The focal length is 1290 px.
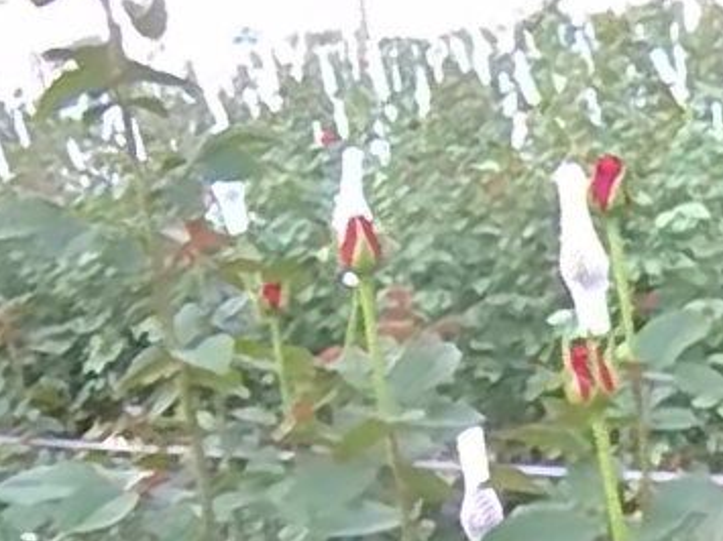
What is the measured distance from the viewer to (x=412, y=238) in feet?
8.806

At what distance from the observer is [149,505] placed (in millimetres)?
654

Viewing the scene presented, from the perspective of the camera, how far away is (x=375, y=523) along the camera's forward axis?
0.660 m

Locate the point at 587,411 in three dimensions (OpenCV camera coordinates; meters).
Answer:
(0.073, 0.046, 0.415)

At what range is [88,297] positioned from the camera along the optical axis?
2893mm

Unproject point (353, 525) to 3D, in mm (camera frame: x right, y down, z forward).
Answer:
(-4, 132, 661)

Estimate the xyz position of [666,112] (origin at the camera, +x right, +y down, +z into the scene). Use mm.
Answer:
(552, -284, 2356)

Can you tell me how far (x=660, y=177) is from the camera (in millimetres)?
2405

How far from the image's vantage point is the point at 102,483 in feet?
2.128

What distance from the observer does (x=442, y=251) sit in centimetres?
272.0

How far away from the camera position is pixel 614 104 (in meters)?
2.407

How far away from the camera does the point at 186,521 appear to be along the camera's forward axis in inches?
25.99
